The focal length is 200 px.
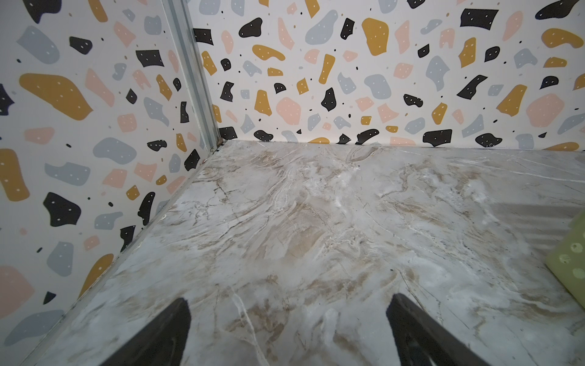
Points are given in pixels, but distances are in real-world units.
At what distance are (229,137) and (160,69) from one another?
0.20 meters

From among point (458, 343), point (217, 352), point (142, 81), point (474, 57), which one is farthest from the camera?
point (474, 57)

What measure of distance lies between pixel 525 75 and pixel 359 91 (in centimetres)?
28.3

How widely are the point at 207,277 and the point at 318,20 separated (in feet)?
1.40

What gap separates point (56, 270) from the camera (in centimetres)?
24.3

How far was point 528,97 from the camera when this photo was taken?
0.39 metres

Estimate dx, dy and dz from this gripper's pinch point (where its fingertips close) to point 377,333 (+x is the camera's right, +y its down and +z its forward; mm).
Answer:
(79, 66, 87)

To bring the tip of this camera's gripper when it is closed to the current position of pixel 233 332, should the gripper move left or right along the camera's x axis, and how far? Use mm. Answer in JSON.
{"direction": "left", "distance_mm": 50}

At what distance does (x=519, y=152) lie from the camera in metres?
0.39

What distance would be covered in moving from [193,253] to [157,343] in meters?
0.20

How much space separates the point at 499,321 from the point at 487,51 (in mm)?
412

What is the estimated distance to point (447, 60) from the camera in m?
0.38

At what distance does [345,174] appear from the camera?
1.205 ft

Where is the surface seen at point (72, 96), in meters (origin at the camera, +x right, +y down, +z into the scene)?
(-0.263, -0.109, 0.250)

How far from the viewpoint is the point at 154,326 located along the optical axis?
0.244 feet

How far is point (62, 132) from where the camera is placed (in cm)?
24.3

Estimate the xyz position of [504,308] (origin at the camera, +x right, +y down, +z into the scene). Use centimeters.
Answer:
(20.1, 10.1, 19.0)

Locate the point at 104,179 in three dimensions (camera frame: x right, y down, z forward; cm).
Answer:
(-26.2, -1.7, 29.0)

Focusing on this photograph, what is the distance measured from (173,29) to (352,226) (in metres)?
0.45

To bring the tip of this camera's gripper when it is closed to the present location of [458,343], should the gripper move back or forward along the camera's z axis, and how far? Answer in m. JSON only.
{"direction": "back", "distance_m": 0.029}

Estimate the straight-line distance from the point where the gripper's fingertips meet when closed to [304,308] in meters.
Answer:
0.12

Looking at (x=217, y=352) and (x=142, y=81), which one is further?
(x=142, y=81)

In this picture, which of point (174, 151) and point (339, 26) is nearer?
point (339, 26)

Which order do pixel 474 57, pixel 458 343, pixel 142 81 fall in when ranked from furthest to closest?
1. pixel 474 57
2. pixel 142 81
3. pixel 458 343

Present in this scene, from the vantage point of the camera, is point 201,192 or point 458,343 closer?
point 458,343

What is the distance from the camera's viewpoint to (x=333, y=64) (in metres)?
0.41

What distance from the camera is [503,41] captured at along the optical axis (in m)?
0.35
